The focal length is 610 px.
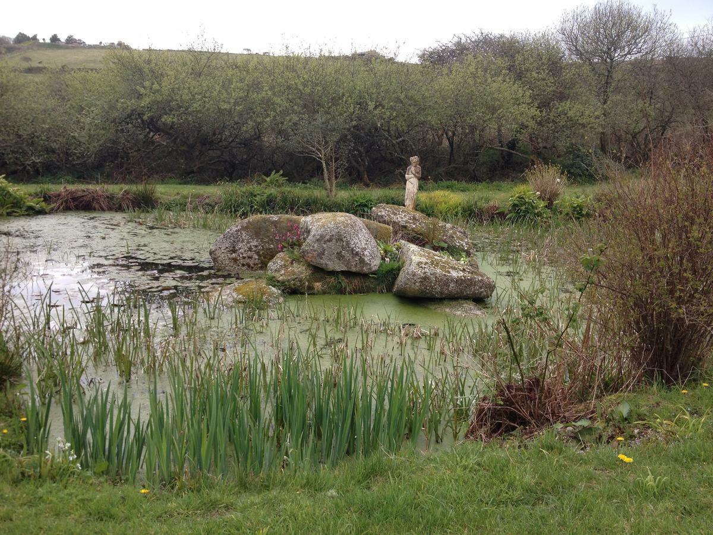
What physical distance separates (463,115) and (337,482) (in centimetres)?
2502

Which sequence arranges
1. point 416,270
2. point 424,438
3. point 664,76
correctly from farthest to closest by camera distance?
point 664,76, point 416,270, point 424,438

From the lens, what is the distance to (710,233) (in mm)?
5043

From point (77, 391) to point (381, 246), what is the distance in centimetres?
738

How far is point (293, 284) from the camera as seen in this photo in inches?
383

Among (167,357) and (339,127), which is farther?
(339,127)

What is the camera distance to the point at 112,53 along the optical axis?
1037 inches

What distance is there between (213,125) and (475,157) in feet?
40.4

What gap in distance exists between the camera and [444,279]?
9266mm

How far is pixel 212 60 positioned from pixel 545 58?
1599 centimetres

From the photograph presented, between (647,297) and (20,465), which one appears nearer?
(20,465)

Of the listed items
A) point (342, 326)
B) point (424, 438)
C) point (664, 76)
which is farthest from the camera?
point (664, 76)

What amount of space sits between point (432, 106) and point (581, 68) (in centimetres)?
947

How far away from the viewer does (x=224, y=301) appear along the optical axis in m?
8.73

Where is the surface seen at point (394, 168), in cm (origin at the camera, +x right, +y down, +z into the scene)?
(176, -461, 2848)

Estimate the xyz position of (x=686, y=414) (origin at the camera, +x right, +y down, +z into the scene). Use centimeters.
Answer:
(258, 115, 479)

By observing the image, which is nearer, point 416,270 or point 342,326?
point 342,326

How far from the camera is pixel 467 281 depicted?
9.32m

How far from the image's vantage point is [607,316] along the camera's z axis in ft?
19.7

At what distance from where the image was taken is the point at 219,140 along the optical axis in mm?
27234

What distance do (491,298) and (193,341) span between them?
505 centimetres

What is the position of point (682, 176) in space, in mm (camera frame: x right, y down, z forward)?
(2850, -798, 5344)

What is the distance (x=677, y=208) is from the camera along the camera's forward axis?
17.4ft
